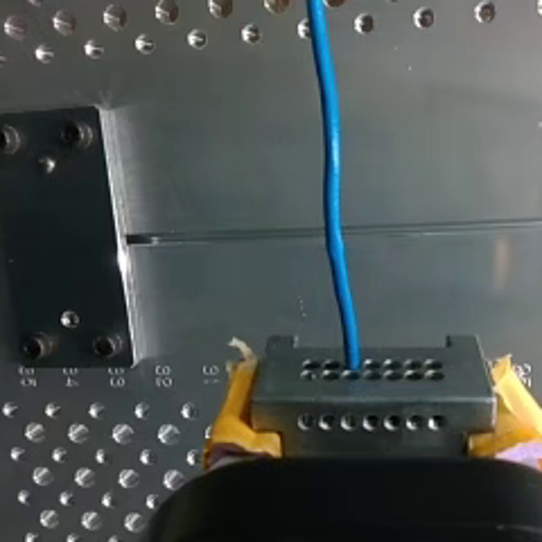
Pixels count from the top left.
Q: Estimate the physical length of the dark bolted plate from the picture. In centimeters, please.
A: 9.9
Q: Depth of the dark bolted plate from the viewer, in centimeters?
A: 26.2
